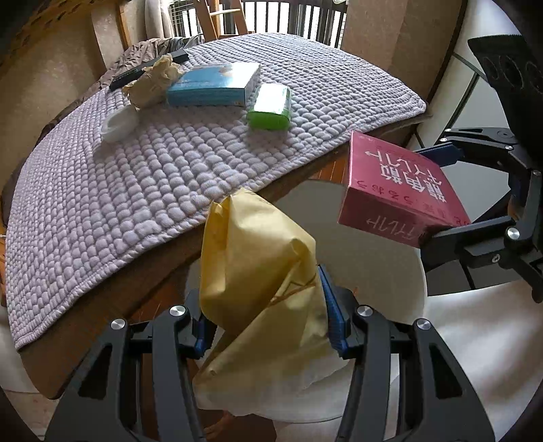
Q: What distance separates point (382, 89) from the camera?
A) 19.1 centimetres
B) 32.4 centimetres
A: A
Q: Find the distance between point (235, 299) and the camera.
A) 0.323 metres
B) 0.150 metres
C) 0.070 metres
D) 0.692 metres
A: C
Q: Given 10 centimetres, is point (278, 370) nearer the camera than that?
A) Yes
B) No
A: A
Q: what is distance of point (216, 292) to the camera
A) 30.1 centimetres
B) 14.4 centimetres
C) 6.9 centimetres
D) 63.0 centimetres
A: C
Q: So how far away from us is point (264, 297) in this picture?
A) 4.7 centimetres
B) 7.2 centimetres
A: B
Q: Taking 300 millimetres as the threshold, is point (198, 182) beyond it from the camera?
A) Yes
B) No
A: B
